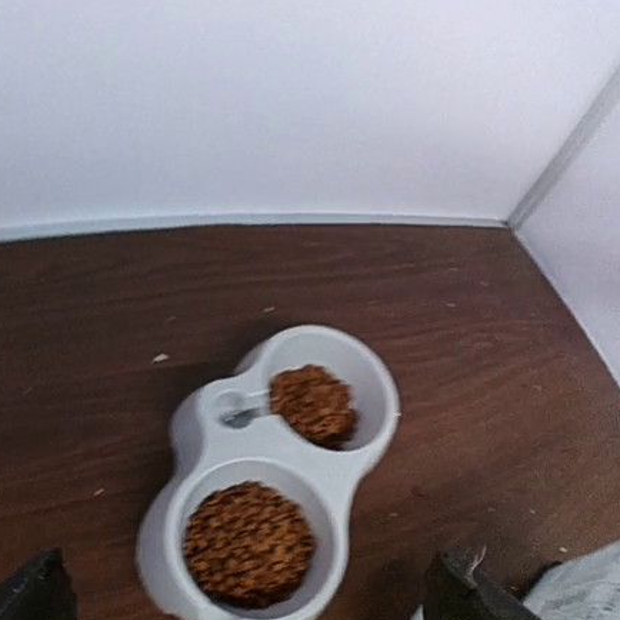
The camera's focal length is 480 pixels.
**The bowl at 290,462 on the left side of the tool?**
no

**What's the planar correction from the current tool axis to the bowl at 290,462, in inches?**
right 1.3 in and down 6.1 in

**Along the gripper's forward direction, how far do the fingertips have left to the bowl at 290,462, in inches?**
9.0 in

